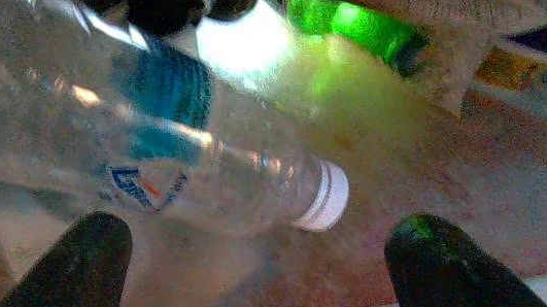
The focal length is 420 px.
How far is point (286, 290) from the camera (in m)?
0.173
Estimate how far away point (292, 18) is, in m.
0.369
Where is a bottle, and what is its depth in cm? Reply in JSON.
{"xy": [49, 97], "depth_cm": 11.1}
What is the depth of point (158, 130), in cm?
12.3
